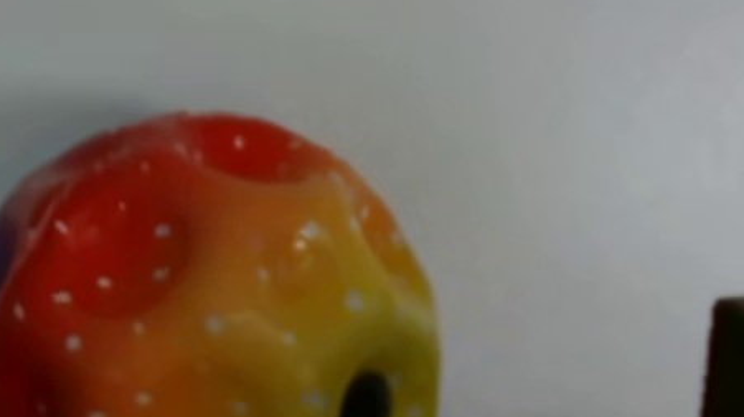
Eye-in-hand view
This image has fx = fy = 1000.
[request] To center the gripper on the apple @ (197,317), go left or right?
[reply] left
